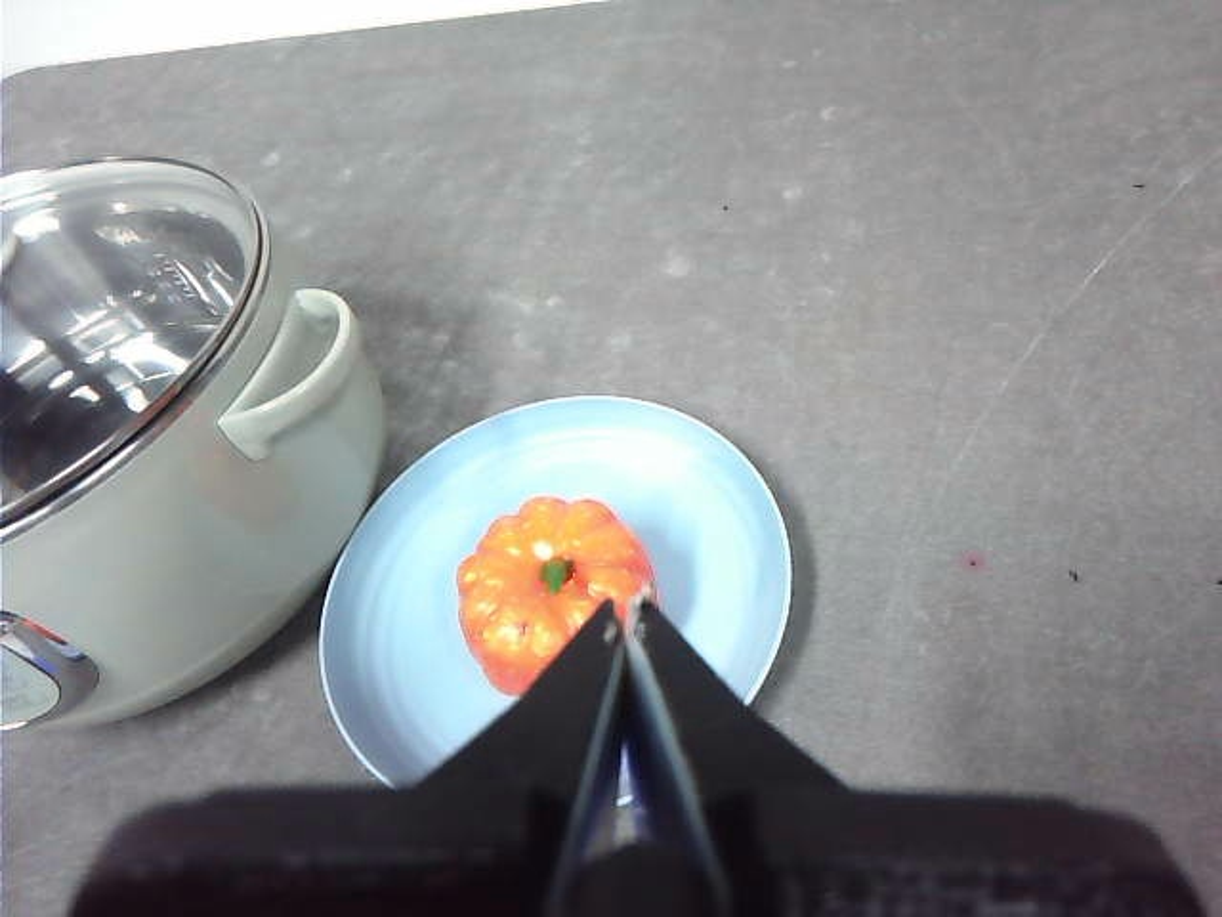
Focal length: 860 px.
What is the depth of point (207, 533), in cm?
32.5
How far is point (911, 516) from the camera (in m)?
0.371
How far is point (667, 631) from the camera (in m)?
0.116
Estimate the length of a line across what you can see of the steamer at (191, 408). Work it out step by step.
Actual size ≈ 23.5 cm
Edges: (191, 165), (191, 690)
Size in the image = 690 - 165 = 525 px
